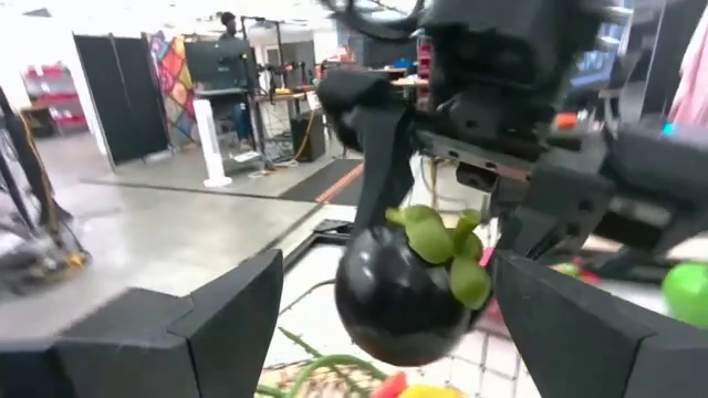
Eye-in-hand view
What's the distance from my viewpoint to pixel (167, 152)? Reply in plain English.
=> The distance between the lens and pixel (167, 152) is 5.059 m.
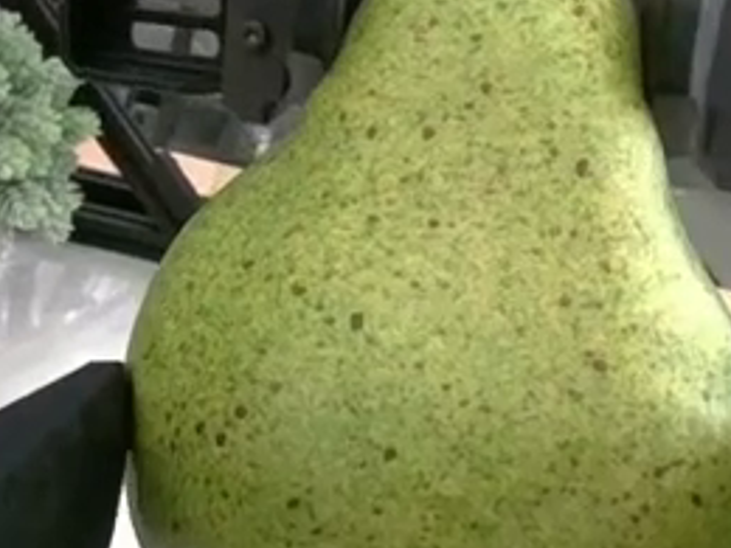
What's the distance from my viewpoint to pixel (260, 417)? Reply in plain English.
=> The distance between the lens and pixel (260, 417) is 0.091 m.
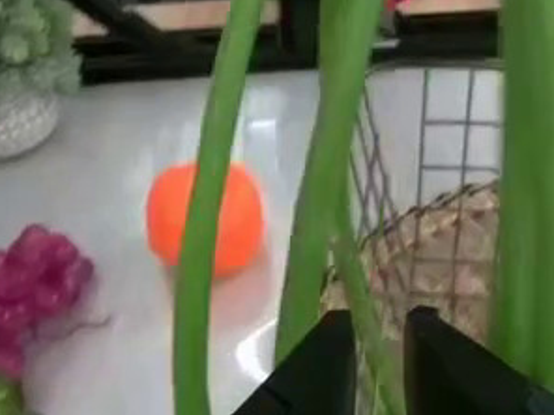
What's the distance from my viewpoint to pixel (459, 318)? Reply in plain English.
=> The distance between the lens and pixel (459, 318) is 0.341 m.
